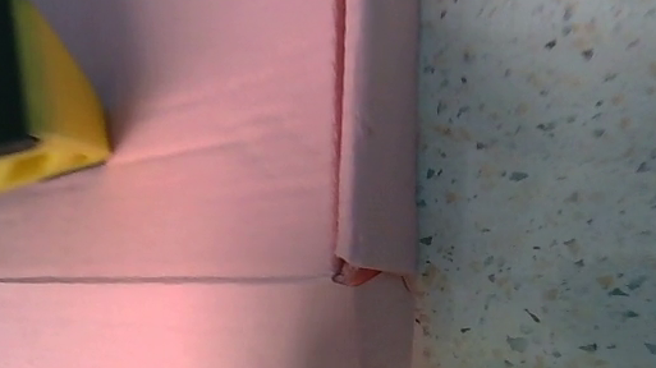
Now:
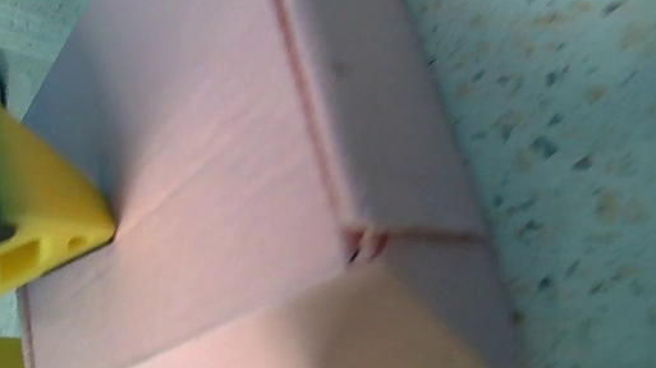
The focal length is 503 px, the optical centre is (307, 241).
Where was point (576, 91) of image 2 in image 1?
[440, 190]
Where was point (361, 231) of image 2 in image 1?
moved
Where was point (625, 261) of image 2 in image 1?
[426, 312]
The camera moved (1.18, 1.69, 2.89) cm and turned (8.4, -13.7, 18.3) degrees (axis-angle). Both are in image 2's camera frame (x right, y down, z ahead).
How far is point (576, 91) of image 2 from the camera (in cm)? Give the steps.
Match in image 1: (440, 190)
Lens distortion: small
With the camera's turn undone = (440, 190) rotated by (-8.4, 13.7, -18.3) degrees = (562, 199)
Disparity in y = 199 − 91 = 108 px
Pixels from centre = 199 − 241 = -42 px
Depth = (focal length × move down − pixels from centre × move ahead) / disparity = (503 × 1.69 − (-42) × 2.89) / 108 = (850.07 − (-121.38)) / 108 = 971.45 / 108 = 9.0 cm
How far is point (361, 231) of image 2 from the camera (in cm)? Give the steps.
Match in image 1: it moved, so can't triangulate
Depth by eye ≈ 7.2 cm
